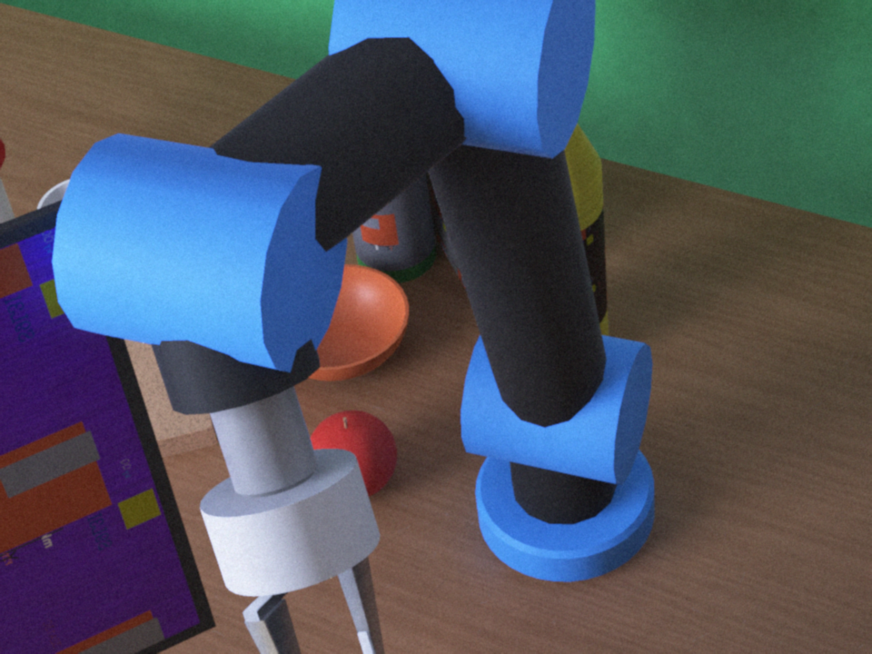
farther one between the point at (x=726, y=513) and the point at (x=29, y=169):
point at (x=29, y=169)
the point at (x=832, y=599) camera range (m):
1.2
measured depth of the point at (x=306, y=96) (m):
0.8
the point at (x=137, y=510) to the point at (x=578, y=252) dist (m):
0.3
